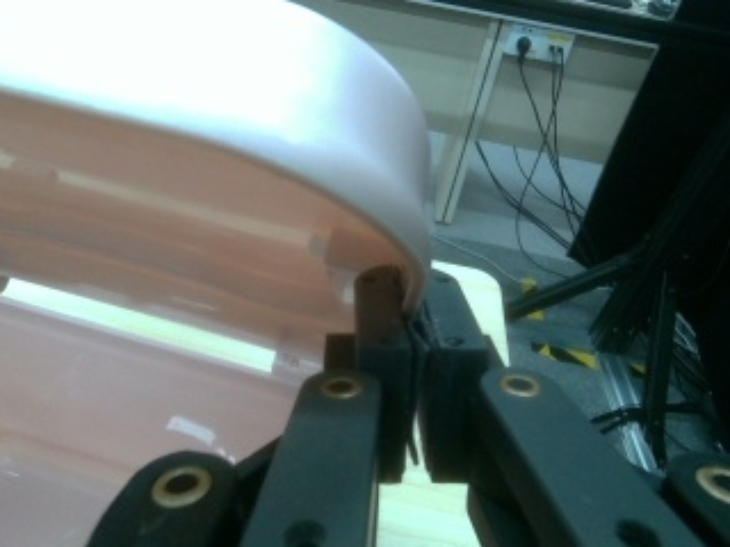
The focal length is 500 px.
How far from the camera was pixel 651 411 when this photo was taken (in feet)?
3.590

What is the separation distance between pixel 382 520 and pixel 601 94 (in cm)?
137.7

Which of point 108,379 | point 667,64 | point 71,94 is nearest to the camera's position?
point 71,94

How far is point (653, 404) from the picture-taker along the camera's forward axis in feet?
3.601

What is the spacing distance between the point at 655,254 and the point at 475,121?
63.0 centimetres

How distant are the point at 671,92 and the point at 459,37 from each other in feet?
1.852

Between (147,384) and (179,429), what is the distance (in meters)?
0.031

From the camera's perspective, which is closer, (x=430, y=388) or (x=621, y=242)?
(x=430, y=388)

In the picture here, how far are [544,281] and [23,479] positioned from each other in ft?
4.649

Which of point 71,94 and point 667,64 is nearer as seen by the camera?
point 71,94

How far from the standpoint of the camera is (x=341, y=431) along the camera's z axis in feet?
0.203

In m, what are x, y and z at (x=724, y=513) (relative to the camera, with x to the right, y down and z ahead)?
(0.037, 0.025, 0.051)

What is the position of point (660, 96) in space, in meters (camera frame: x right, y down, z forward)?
(0.616, -0.369, 1.039)

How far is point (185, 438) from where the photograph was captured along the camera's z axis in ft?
0.779

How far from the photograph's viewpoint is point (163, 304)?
189 millimetres

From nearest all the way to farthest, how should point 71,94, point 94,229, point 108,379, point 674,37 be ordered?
1. point 71,94
2. point 94,229
3. point 108,379
4. point 674,37

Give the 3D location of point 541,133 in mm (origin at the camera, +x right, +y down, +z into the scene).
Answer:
(510, -406, 1437)

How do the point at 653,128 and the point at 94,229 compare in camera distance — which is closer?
the point at 94,229

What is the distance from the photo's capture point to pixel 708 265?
117.0cm

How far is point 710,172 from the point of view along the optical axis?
991 mm

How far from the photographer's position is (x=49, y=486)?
268 millimetres

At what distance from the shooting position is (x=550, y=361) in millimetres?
1241
